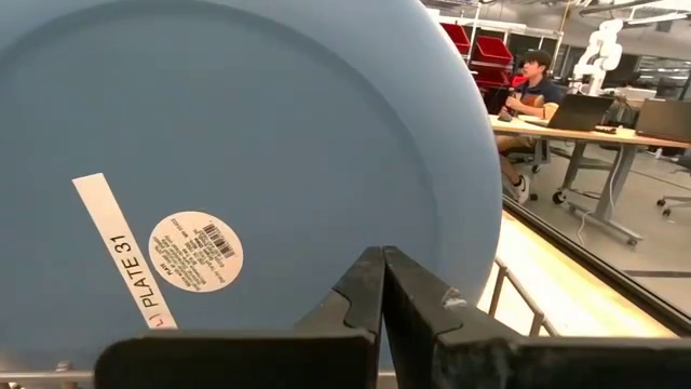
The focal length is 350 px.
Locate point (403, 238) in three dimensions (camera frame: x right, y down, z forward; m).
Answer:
(0.023, 0.017, 0.145)

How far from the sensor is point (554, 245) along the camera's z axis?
561 millimetres

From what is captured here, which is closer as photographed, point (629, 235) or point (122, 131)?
point (122, 131)

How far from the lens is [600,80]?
298.3 centimetres

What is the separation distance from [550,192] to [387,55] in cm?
379.9

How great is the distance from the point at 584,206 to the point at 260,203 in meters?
3.54

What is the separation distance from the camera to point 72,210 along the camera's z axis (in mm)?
132

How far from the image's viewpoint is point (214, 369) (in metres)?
0.04

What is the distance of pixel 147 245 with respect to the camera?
0.14 m

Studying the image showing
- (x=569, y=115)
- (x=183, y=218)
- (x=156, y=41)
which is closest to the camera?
(x=156, y=41)

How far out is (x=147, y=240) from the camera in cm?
13.9

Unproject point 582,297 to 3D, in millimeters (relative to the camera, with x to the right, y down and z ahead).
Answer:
(289, 125, 425)

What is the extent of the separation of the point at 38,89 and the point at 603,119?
2985 millimetres

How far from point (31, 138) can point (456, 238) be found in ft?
0.54

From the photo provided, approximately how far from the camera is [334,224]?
0.14 m

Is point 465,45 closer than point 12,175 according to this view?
No

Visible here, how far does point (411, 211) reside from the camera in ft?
0.46

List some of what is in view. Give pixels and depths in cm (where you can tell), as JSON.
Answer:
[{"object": "person", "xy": [529, 80]}, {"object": "blue plate", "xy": [217, 130], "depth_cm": 12.6}]
